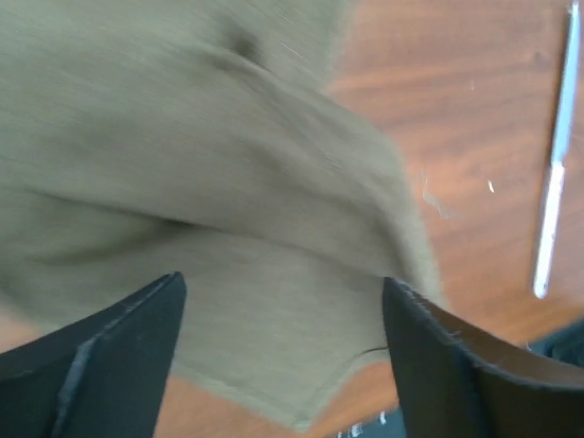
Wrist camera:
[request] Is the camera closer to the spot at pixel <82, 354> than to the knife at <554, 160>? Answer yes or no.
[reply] yes
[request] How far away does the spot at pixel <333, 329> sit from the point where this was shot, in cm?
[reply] 26.5cm from the camera.
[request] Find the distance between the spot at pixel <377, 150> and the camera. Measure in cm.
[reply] It's 24.4cm away.
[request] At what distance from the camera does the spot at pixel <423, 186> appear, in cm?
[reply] Close to 26.9cm.
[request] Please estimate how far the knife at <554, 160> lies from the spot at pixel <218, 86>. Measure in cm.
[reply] roughly 27.7cm
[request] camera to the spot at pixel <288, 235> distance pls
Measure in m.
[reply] The camera is 0.233m from the spot at pixel <288, 235>.
